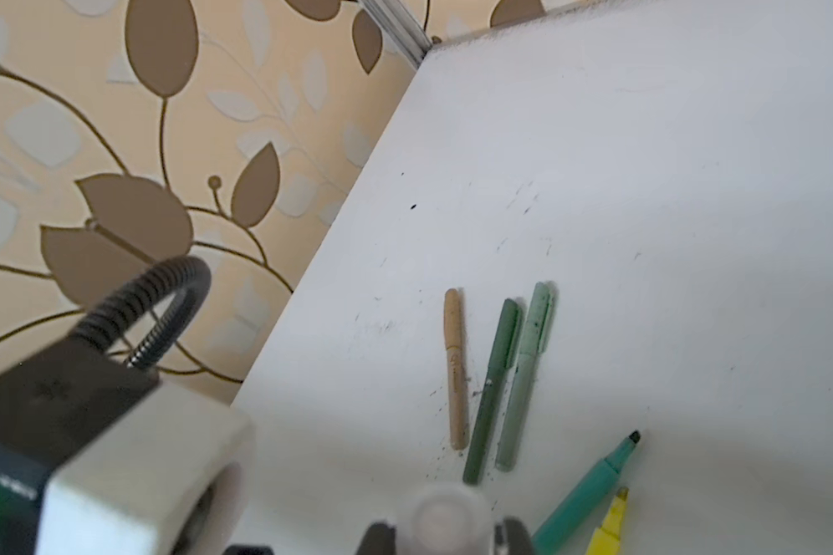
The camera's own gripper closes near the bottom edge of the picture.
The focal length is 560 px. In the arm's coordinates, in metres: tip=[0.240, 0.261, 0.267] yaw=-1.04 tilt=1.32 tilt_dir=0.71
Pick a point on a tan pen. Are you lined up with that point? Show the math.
Tan pen: pixel (454, 297)
Where the gripper would land if it went straight down: (437, 553)
Gap right in the image ≈ -0.156 m (measured parallel to the ground, though from here the point appears right of the landing spot)
Gap up in the image ≈ 0.292 m
Image right, in the arm's axes = (cos(yaw), sin(yaw)) = (cos(-1.04), sin(-1.04)) = (0.506, -0.862)
Image up, in the arm's axes = (-sin(yaw), cos(yaw)) = (0.862, 0.506)
Move = gap right × image right + gap up × image up = -0.156 × (0.506, -0.862) + 0.292 × (0.862, 0.506) = (0.173, 0.282) m
New position = tip + move = (0.240, 0.261) + (0.173, 0.282) = (0.413, 0.543) m
Distance to move = √(0.173² + 0.282²) = 0.331 m
Lined up (within 0.02 m)? 0.331 ≥ 0.02, so no
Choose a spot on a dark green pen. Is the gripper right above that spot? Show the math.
Dark green pen: pixel (499, 364)
Where the gripper would land if it went straight down: (437, 553)
Gap right in the image ≈ -0.117 m (measured parallel to the ground, though from here the point appears right of the landing spot)
Gap up in the image ≈ 0.213 m
Image right, in the arm's axes = (cos(yaw), sin(yaw)) = (cos(-1.04), sin(-1.04)) = (0.506, -0.862)
Image up, in the arm's axes = (-sin(yaw), cos(yaw)) = (0.862, 0.506)
Move = gap right × image right + gap up × image up = -0.117 × (0.506, -0.862) + 0.213 × (0.862, 0.506) = (0.124, 0.209) m
New position = tip + move = (0.240, 0.261) + (0.124, 0.209) = (0.364, 0.470) m
Distance to move = √(0.124² + 0.209²) = 0.243 m
Lined up (within 0.02 m)? 0.243 ≥ 0.02, so no
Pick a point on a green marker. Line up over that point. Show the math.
Green marker: pixel (538, 318)
Where the gripper would land if it went straight down: (437, 553)
Gap right in the image ≈ -0.079 m (measured parallel to the ground, though from here the point appears right of the landing spot)
Gap up in the image ≈ 0.234 m
Image right, in the arm's axes = (cos(yaw), sin(yaw)) = (cos(-1.04), sin(-1.04)) = (0.506, -0.862)
Image up, in the arm's axes = (-sin(yaw), cos(yaw)) = (0.862, 0.506)
Move = gap right × image right + gap up × image up = -0.079 × (0.506, -0.862) + 0.234 × (0.862, 0.506) = (0.162, 0.187) m
New position = tip + move = (0.240, 0.261) + (0.162, 0.187) = (0.402, 0.448) m
Distance to move = √(0.162² + 0.187²) = 0.247 m
Lined up to begin with (within 0.02 m)? 0.247 ≥ 0.02, so no
